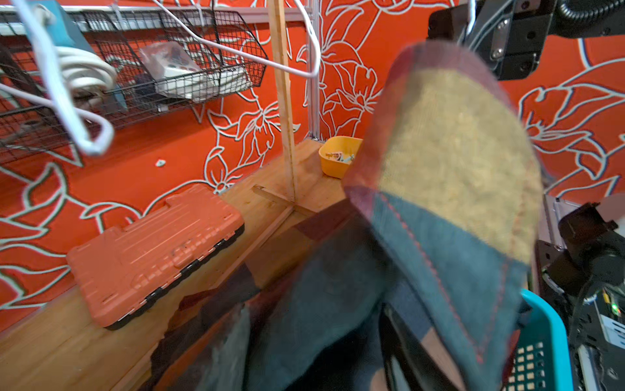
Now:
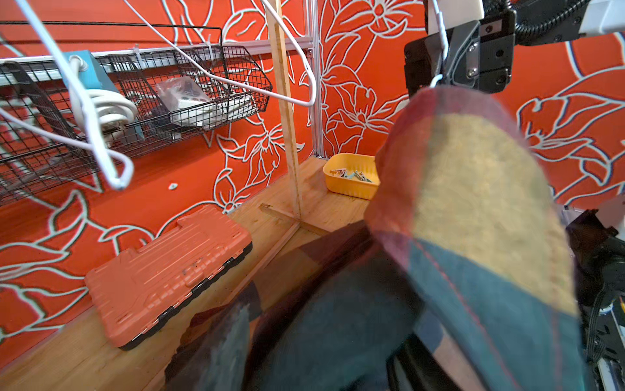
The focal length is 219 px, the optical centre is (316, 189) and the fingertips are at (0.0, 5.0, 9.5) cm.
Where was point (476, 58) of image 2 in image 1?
[503, 37]
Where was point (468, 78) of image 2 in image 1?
[491, 60]
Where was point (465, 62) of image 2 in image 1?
[491, 40]
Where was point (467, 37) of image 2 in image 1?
[498, 12]
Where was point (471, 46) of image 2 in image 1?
[500, 23]
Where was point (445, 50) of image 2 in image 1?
[471, 24]
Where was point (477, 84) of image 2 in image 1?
[500, 68]
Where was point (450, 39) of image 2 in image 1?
[478, 12]
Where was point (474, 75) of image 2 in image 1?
[498, 57]
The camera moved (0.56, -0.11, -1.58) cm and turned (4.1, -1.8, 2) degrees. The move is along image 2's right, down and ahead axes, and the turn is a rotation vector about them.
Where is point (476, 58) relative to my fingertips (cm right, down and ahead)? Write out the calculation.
Match in image 1: (503, 37)
Lens distortion: small, but non-square pixels can throw off triangulation
Depth ≈ 21.4 cm
Right of the camera ≈ 15.6 cm
Down from the camera ≈ -12.0 cm
Offset = (right, down, depth) − fingertips = (15.6, -12.0, 21.4) − (0.0, 5.0, 9.5) = (15.6, -17.0, 11.9) cm
Between the fingers? no
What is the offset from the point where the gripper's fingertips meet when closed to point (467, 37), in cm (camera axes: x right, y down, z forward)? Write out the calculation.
Match in image 1: (498, 12)
Lens distortion: small, but non-square pixels can throw off triangulation
Depth ≈ 20.0 cm
Right of the camera ≈ 13.9 cm
Down from the camera ≈ -12.9 cm
Offset = (right, down, depth) − fingertips = (13.9, -12.9, 20.0) − (0.0, 5.0, 9.5) = (13.9, -17.9, 10.5) cm
Between the fingers? no
